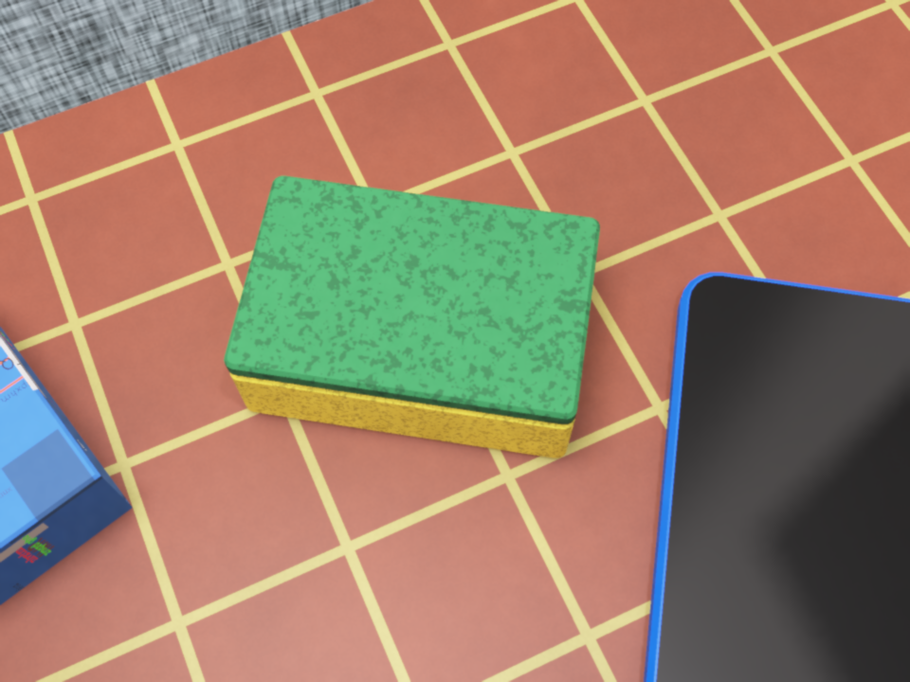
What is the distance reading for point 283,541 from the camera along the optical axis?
0.275 metres

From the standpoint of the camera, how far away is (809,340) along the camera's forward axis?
0.288 m

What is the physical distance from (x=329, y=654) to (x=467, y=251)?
10.4cm

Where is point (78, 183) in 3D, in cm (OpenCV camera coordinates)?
(-11.1, -4.6, 32.1)

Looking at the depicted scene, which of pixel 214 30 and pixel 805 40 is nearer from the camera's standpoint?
pixel 805 40

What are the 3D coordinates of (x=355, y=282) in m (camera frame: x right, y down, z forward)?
(-0.025, -0.014, 0.270)

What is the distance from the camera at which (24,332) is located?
0.300 metres

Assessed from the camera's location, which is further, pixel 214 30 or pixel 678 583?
pixel 214 30

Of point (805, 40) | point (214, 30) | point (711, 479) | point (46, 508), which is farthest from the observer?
point (214, 30)

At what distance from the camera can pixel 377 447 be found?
0.286 meters

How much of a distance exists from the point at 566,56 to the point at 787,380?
0.408 feet

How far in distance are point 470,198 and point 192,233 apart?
0.081 m

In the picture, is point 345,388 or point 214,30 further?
point 214,30

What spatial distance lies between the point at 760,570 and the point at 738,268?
0.088m

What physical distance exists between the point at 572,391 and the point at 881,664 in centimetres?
9.6

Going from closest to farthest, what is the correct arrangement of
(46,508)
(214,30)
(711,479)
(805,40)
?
(46,508)
(711,479)
(805,40)
(214,30)

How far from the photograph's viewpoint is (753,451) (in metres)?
0.276

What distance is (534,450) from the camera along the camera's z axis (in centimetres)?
27.9

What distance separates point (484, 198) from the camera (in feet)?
1.041

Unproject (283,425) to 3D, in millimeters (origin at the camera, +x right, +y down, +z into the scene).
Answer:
(-45, 22, 288)

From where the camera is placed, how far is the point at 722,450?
27.6 cm

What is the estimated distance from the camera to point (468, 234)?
0.904 feet

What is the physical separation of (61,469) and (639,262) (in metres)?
0.162
